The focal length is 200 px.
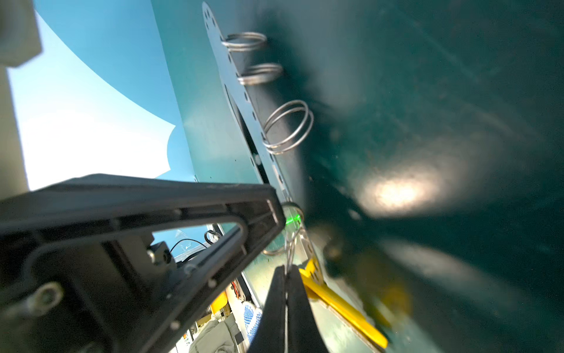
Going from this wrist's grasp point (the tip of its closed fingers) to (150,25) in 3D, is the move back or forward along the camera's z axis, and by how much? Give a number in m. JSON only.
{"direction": "forward", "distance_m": 0.340}

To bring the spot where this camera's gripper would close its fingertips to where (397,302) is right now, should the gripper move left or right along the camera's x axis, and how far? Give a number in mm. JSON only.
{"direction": "right", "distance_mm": 44}

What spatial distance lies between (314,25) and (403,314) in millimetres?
107

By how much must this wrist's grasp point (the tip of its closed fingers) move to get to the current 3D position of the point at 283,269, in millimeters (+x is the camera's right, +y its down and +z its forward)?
(1, -6, -7)

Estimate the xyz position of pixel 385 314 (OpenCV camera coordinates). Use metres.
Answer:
(0.042, 0.060, 0.083)

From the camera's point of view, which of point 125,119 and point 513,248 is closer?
point 513,248

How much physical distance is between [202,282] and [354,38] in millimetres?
89

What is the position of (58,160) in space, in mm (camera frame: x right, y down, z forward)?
(-520, -1, 455)

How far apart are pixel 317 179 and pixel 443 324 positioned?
0.206 feet

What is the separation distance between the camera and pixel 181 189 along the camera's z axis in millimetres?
62

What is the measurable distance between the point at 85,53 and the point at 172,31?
0.266 metres

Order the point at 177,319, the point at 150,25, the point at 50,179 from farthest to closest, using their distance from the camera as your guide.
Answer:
the point at 50,179, the point at 150,25, the point at 177,319

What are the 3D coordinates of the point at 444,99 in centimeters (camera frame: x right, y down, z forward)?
(3.8, -1.3, 4.7)

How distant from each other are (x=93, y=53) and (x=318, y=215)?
57.5 centimetres

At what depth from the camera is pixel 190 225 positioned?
6.0cm

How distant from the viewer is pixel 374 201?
0.072 metres

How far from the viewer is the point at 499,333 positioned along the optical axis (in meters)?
0.051

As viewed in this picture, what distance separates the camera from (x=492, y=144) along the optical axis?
0.042 meters

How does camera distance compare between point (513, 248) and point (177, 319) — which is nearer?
point (513, 248)

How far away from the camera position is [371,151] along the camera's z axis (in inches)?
2.66

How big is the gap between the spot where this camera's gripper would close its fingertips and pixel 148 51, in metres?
0.553

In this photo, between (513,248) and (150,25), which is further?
(150,25)

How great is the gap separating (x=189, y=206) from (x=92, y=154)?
609 millimetres

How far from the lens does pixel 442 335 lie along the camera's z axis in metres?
0.064

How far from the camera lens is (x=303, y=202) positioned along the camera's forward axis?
4.46 inches

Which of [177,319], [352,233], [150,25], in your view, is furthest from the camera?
[150,25]

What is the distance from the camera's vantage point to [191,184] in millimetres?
66
